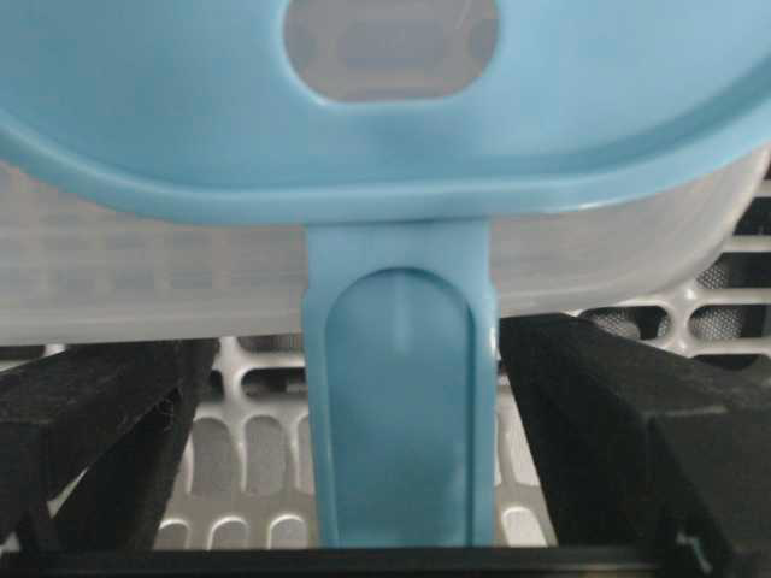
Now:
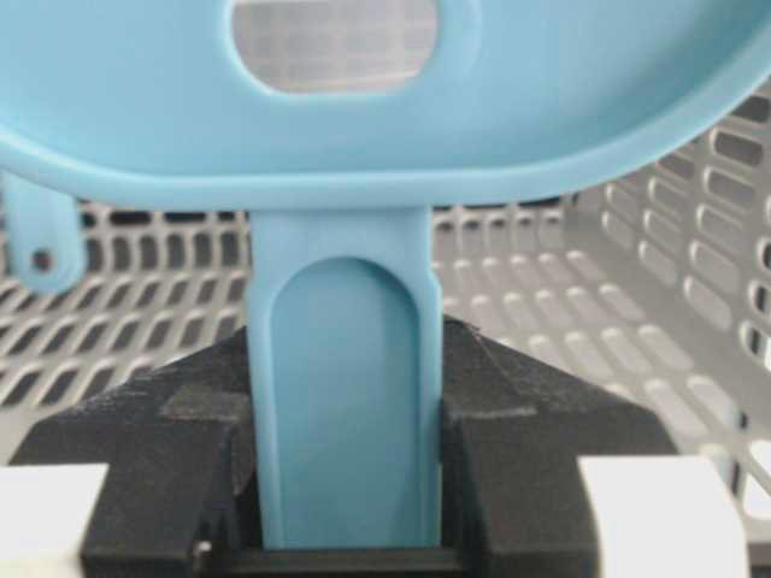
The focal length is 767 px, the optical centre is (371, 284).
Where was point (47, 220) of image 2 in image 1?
out of view
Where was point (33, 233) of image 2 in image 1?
out of view
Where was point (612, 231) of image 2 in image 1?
out of view
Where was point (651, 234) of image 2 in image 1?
out of view
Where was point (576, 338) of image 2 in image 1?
out of view
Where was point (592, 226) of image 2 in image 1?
out of view
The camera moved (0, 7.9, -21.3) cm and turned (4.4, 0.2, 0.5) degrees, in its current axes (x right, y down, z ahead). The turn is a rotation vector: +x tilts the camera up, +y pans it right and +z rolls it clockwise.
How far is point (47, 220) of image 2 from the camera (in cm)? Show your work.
In image 1: out of view, so can't triangulate
Estimated depth ≈ 30.7 cm
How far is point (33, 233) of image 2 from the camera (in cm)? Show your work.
In image 1: out of view, so can't triangulate
Estimated depth ≈ 30.7 cm
